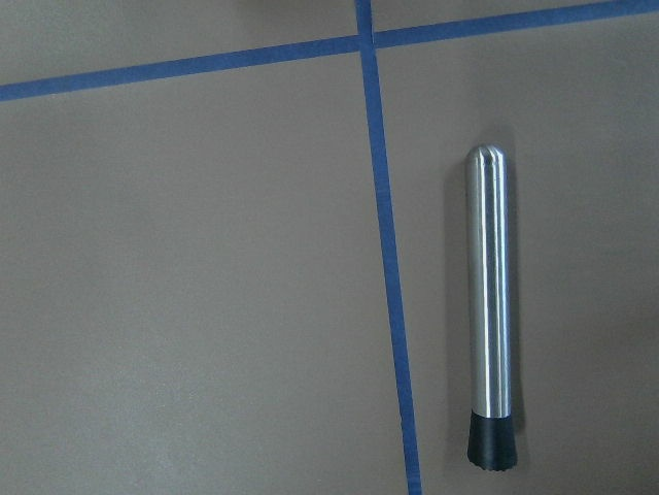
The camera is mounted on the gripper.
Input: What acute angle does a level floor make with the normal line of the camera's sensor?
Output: 81 degrees
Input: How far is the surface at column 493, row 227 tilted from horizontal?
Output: 3 degrees
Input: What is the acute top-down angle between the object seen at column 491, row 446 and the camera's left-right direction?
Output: 87 degrees
